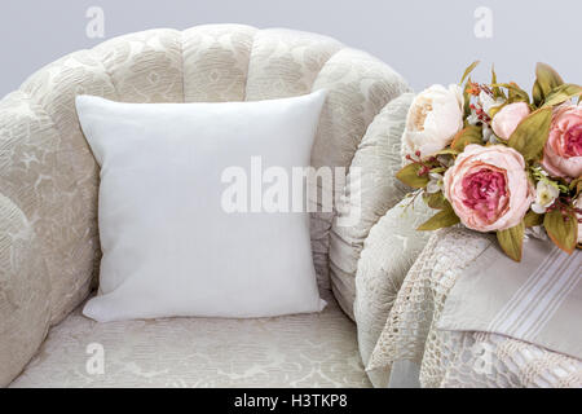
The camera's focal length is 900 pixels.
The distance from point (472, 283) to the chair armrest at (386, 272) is 0.22 meters.
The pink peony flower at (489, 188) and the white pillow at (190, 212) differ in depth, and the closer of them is the pink peony flower.
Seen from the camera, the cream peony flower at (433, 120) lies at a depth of 1.35 meters.
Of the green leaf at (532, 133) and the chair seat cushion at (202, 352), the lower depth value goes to the green leaf.
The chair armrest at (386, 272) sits 1.48 meters from the camera.
